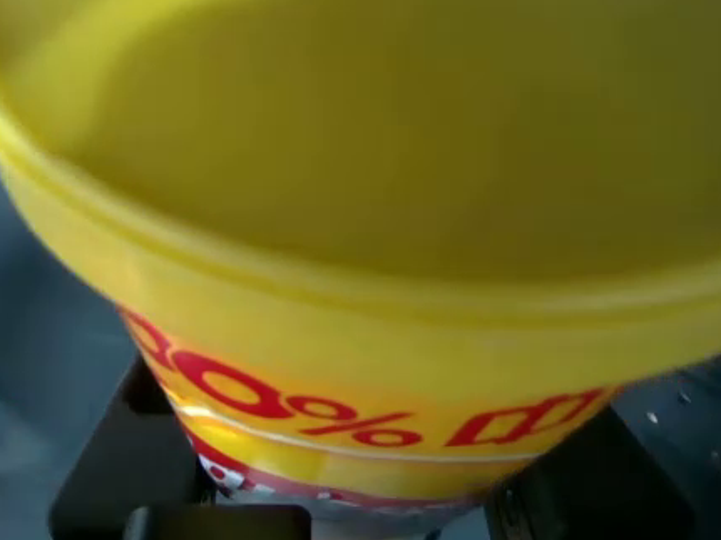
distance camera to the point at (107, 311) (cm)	30.2
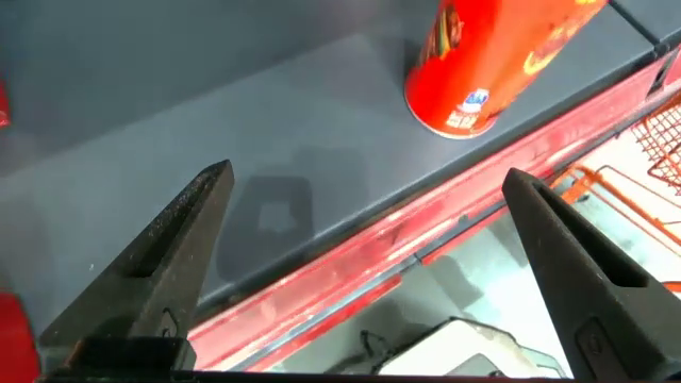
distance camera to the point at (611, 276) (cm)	8.6
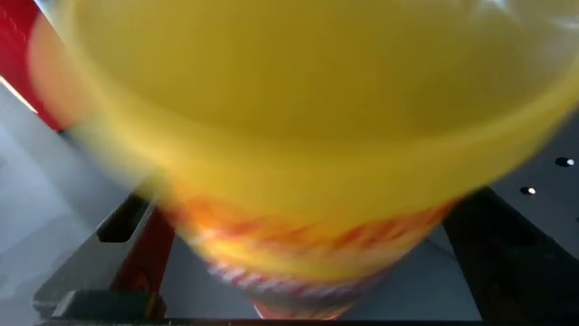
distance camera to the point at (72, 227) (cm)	26.4
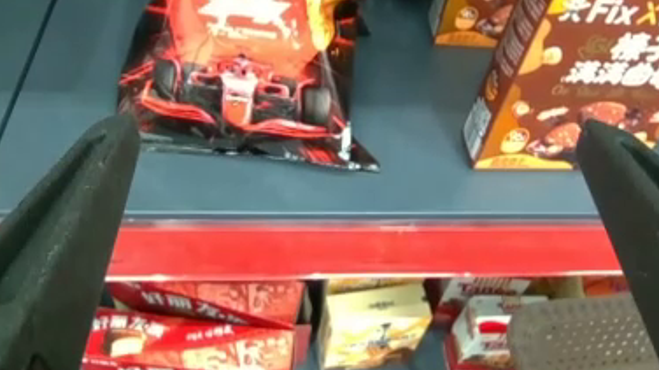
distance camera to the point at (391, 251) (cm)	40.1
